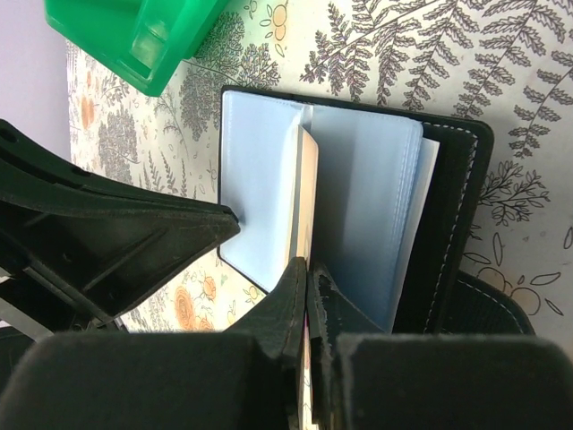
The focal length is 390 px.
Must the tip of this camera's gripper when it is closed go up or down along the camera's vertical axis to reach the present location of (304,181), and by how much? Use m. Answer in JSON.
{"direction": "up", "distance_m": 0.033}

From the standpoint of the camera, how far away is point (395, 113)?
12.9 centimetres

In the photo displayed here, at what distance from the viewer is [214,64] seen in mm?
239

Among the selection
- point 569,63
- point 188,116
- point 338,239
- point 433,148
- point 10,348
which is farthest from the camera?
point 10,348

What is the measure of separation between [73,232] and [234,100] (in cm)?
9.8

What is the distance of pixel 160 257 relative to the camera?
7.96 inches

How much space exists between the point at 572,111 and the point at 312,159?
0.083 metres

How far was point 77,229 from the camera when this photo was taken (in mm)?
185

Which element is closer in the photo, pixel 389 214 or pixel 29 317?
pixel 389 214

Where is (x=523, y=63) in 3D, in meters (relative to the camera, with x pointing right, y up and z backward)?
(0.065, 0.041, -0.101)

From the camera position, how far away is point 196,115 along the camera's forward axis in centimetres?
26.3

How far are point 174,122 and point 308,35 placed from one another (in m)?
0.158

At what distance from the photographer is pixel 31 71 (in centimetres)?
61.5

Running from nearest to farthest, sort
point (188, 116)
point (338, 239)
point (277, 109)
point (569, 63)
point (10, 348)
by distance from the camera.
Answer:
point (569, 63) < point (338, 239) < point (277, 109) < point (188, 116) < point (10, 348)

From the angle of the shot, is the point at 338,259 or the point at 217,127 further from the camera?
the point at 217,127

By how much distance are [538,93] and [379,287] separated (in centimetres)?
7.6

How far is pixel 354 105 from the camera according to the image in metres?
0.147

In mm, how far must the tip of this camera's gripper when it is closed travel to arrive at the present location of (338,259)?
12

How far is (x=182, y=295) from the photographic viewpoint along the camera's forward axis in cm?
31.5

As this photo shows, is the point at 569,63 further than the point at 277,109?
No

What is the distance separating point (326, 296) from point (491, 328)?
5.3 cm

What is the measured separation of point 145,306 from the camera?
39.8cm

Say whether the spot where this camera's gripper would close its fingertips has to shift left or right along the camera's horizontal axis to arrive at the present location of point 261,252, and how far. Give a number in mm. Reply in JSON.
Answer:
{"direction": "left", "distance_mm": 21}

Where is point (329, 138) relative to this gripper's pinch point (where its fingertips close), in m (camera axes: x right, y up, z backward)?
(0.008, 0.050, 0.000)

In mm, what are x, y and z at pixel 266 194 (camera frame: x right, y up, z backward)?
(-9, 10, -190)

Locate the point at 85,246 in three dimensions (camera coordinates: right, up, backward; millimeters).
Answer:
(-95, -15, -189)
